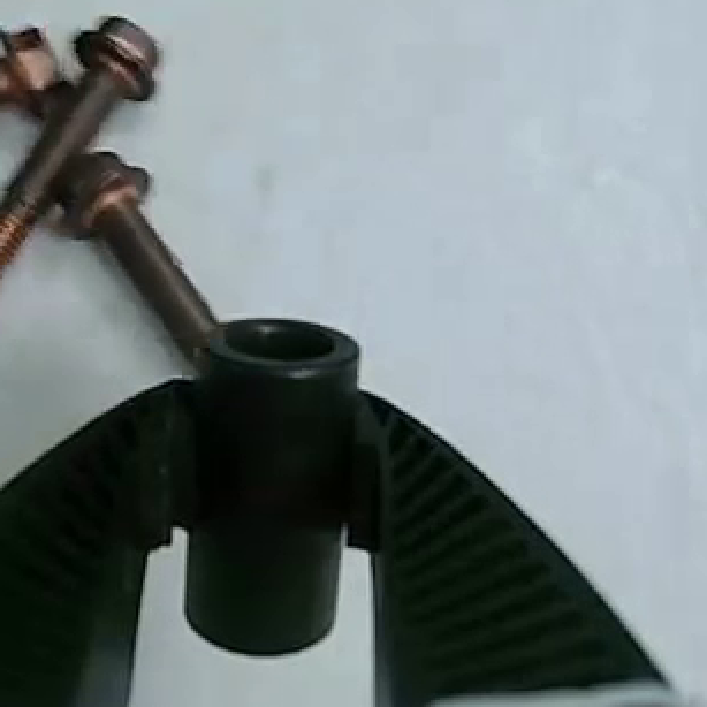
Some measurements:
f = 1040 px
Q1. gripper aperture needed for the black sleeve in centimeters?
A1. 2.0 centimeters

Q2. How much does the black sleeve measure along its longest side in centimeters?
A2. 4.3 centimeters

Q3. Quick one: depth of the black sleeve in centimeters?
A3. 12.6 centimeters

